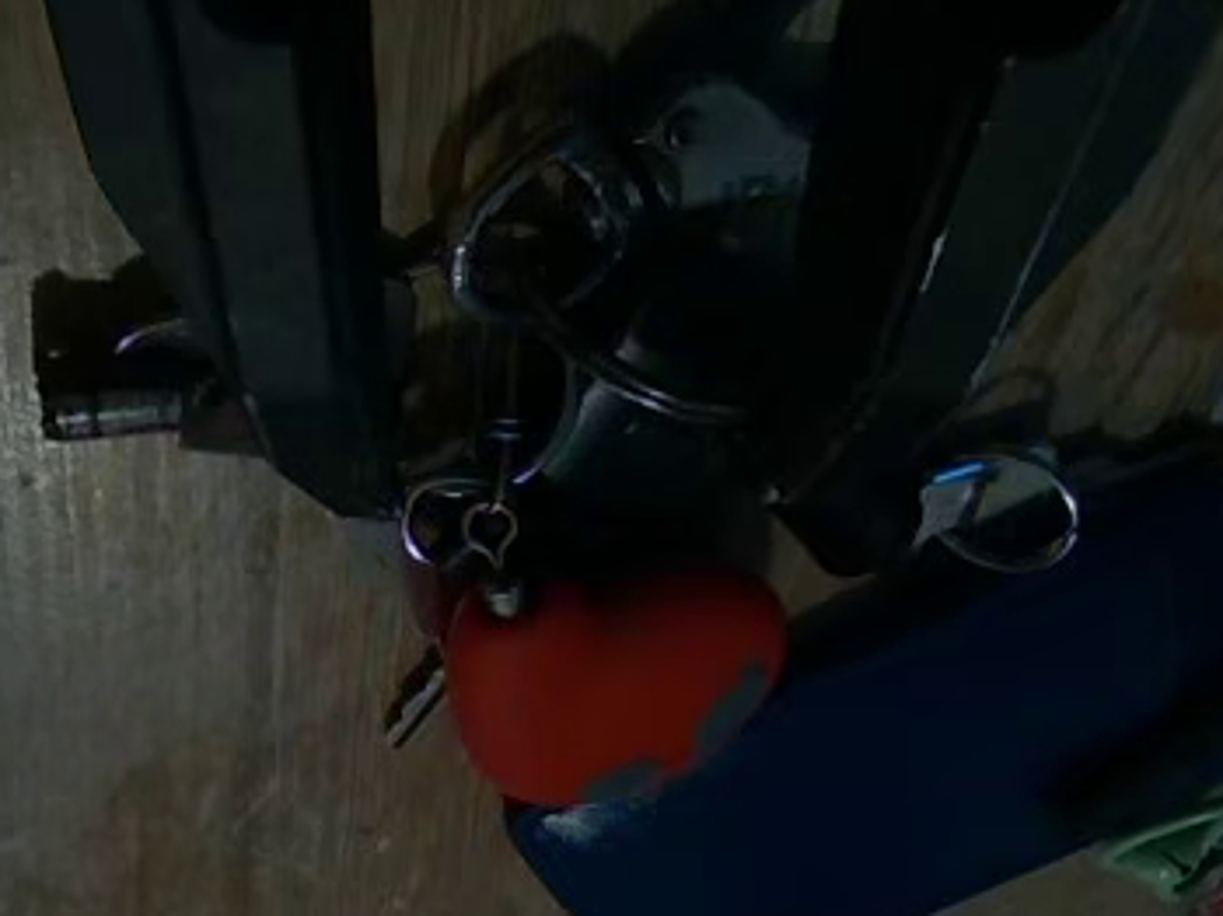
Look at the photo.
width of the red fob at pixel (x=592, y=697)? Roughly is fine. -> 4 centimeters
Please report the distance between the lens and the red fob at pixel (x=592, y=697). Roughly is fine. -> 16 centimeters
